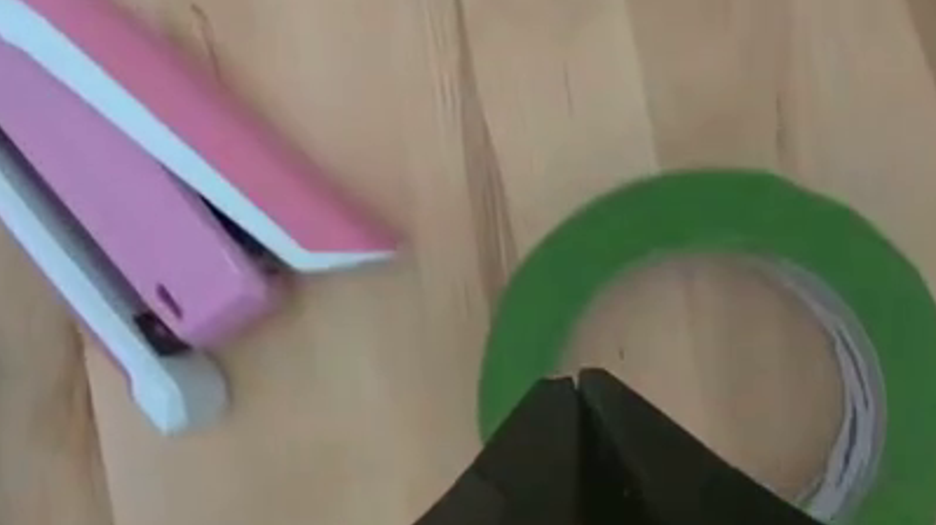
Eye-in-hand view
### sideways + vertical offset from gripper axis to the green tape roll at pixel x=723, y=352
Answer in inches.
You'd move 2.0 inches right and 1.6 inches down.

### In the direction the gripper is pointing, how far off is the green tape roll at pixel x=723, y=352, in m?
0.097 metres in the pointing direction.

